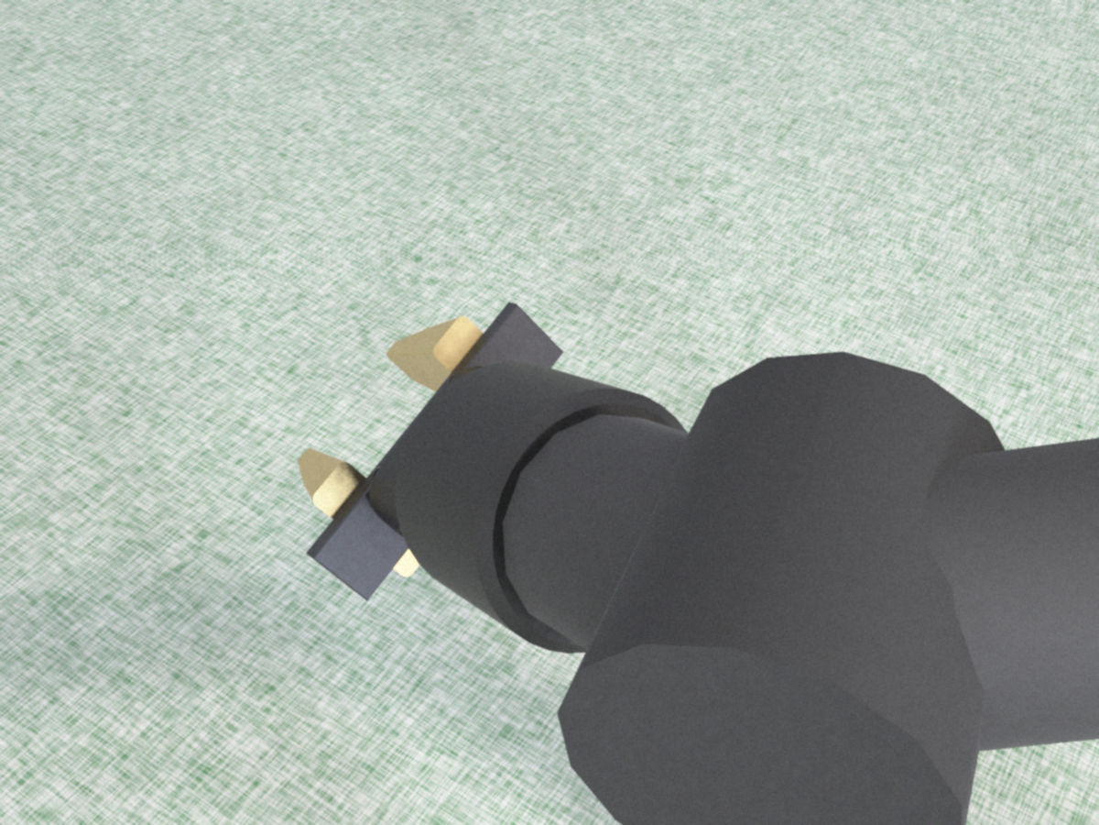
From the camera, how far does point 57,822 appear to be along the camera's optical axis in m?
0.70

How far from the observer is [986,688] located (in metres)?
0.21

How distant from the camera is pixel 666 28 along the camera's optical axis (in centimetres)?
139.6

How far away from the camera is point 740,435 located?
232 millimetres

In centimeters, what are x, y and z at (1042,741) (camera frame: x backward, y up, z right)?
(-22.2, -5.7, 8.5)

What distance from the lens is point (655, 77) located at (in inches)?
51.90

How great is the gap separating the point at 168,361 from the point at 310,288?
0.436ft

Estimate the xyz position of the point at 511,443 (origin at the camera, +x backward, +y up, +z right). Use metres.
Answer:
(-0.284, -0.007, -0.008)

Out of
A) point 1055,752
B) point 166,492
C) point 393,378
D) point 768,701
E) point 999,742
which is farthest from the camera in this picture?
point 393,378

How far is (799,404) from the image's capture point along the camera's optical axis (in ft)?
0.77

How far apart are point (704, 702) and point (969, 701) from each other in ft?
0.14

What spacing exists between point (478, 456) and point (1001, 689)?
125mm

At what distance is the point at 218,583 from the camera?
0.82 metres

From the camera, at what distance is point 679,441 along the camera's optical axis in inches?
10.41

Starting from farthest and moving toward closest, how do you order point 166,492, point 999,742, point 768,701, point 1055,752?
point 166,492, point 1055,752, point 999,742, point 768,701

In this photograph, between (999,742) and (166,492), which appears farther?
(166,492)

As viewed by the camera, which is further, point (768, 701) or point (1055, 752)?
point (1055, 752)

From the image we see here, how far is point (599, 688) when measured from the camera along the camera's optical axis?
211 mm

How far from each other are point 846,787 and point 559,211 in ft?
3.17

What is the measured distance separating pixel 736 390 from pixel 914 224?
95.5cm

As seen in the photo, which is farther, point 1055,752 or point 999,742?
point 1055,752

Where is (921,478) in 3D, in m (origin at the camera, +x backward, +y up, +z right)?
(-0.221, -0.011, 0.064)

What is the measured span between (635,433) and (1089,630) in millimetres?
101
